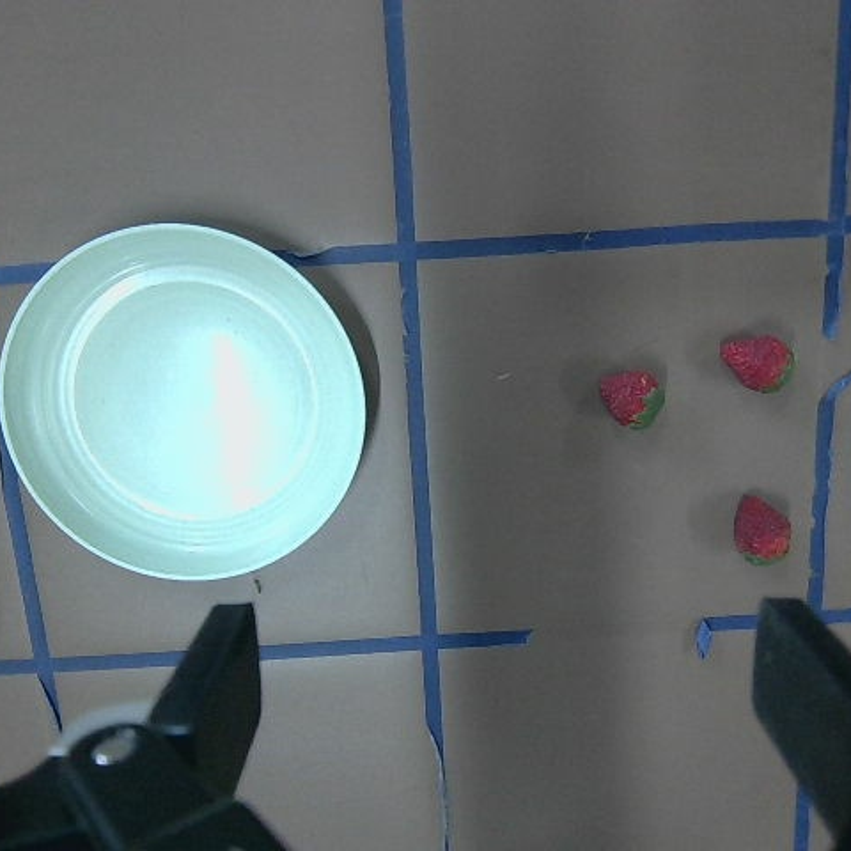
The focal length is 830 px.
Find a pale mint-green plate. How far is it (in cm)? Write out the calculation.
Pixel: (179, 385)
Edges: (50, 270), (312, 532)
Span in the image = √((312 - 50)² + (532 - 270)²) = 371 px
Actual span ≈ 19.8 cm
Depth = focal length × actual span / span in the image = 830 × 19.8 / 371 = 44.3 cm
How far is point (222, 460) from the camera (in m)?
0.476
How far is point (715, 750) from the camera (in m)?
0.533
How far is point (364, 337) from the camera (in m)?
0.466
